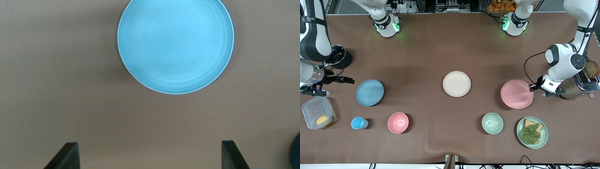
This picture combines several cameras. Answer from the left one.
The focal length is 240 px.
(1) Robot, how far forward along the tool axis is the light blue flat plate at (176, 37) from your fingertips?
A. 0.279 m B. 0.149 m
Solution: A
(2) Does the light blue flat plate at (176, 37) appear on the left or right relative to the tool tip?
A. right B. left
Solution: A
